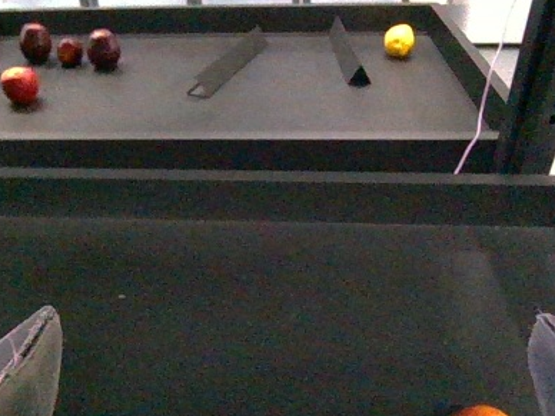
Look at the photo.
In this image, which is closer: the spot at pixel (20, 303) or the spot at pixel (83, 83)?

The spot at pixel (20, 303).

What depth does the camera see the spot at pixel (461, 238) at?

79.6 cm.

How far does the camera sit from the spot at pixel (484, 303)?

69.0 cm.

Estimate the camera's range to the spot at pixel (545, 172).

82.0 cm.

The spot at pixel (461, 238) and the spot at pixel (484, 303): distance?

12.9 cm.

Need depth of the spot at pixel (368, 345) from the camera.

63.1 cm.

